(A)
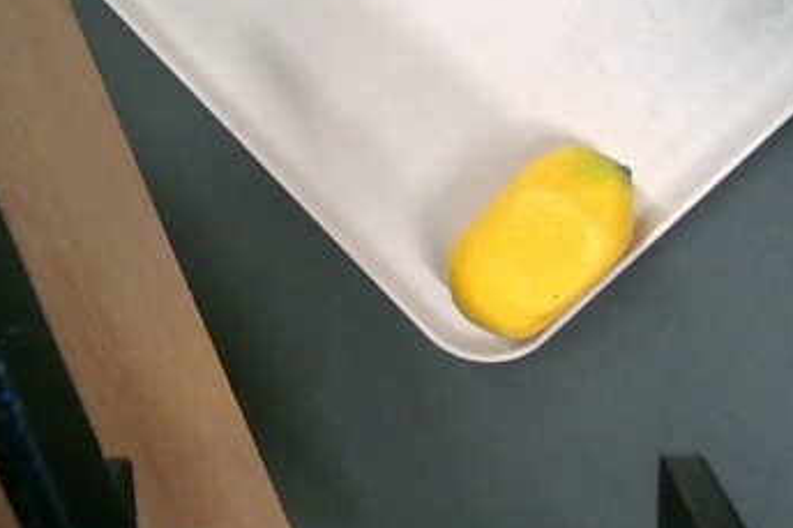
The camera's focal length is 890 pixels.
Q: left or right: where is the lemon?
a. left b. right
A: b. right
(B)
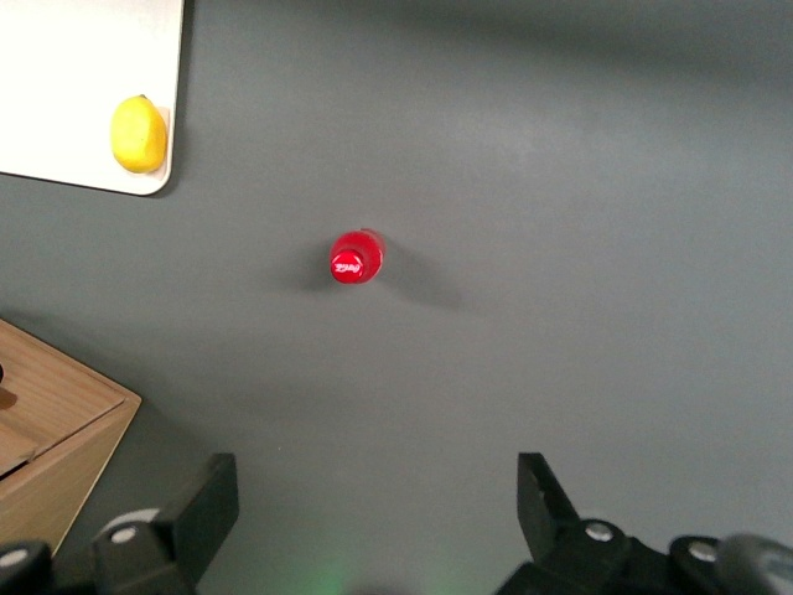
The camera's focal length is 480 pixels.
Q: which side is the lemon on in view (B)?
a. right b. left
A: b. left
